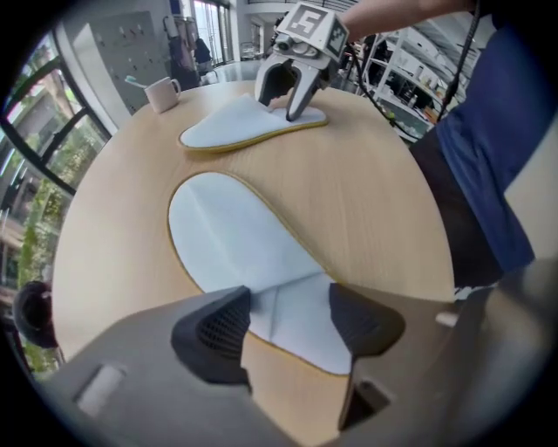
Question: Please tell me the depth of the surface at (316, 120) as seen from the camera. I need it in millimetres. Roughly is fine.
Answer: Approximately 204 millimeters.

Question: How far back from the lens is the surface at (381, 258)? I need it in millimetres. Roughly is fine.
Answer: Approximately 118 millimeters.

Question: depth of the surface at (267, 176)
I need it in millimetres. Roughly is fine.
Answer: Approximately 145 millimeters.

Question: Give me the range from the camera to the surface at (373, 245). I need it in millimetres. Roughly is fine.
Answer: Approximately 122 millimeters.

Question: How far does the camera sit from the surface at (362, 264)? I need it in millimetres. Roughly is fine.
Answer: Approximately 116 millimeters.

